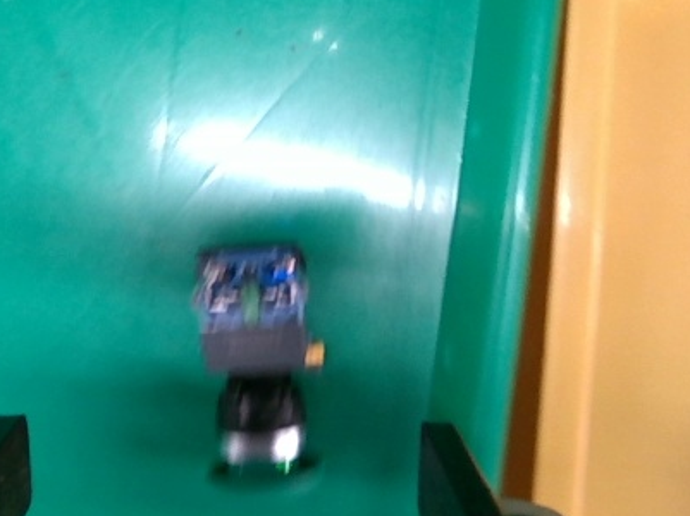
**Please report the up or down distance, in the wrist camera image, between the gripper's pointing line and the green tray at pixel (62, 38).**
107 mm up.

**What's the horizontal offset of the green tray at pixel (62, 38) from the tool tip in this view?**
66 mm left.

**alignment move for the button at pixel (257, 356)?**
6 mm right, then 3 mm up.

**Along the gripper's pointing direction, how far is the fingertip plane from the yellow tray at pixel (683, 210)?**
72 mm.

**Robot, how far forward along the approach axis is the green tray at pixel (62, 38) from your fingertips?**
92 mm.

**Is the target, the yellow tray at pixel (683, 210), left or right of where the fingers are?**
Right.

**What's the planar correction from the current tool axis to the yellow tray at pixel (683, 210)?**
155 mm right, then 46 mm up.

